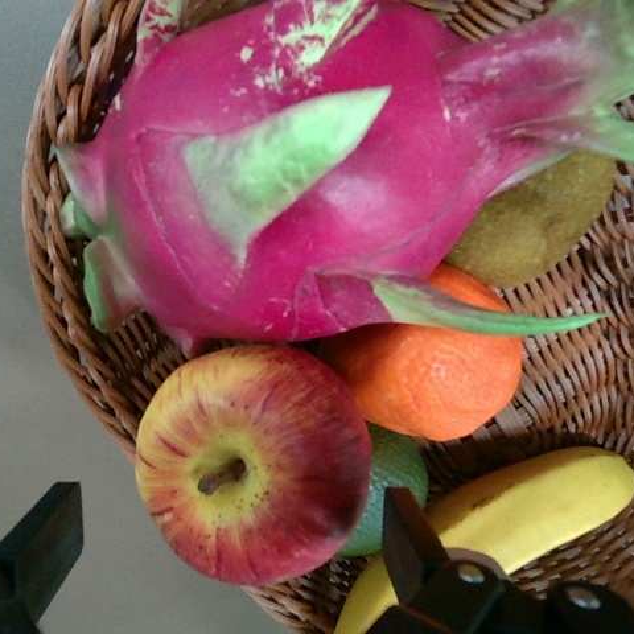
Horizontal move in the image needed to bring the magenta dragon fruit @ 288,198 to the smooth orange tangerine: right.
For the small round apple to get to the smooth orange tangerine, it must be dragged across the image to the right.
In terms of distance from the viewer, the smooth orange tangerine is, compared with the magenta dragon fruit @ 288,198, farther.
